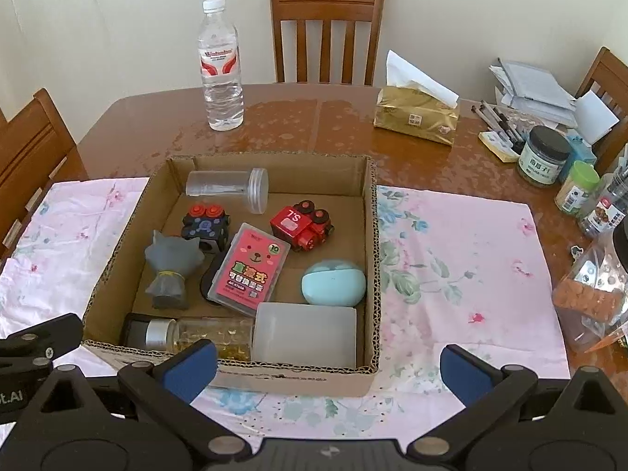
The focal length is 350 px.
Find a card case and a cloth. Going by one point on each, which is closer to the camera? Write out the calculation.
Card case: pixel (251, 269), depth ≈ 32.0 cm
Cloth: pixel (463, 271), depth ≈ 37.0 cm
Compare the depths: 32.0 < 37.0
Closer: card case
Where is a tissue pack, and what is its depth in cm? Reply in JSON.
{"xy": [416, 115], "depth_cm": 48.2}
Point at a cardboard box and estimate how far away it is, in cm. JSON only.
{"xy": [372, 271], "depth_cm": 28.3}
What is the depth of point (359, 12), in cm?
92.3
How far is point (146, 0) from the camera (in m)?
0.867
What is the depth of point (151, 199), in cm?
34.7
